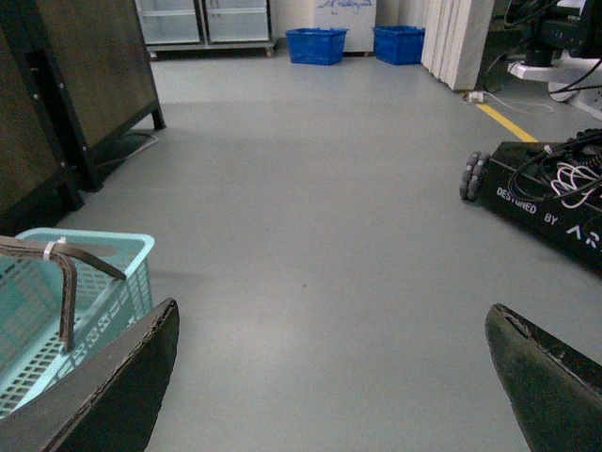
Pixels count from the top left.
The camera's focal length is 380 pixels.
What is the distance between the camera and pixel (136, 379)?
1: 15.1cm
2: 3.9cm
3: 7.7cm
3
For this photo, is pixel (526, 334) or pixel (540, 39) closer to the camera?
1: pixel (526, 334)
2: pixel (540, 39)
1
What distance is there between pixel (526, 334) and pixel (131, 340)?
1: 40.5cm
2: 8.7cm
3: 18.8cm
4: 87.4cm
2
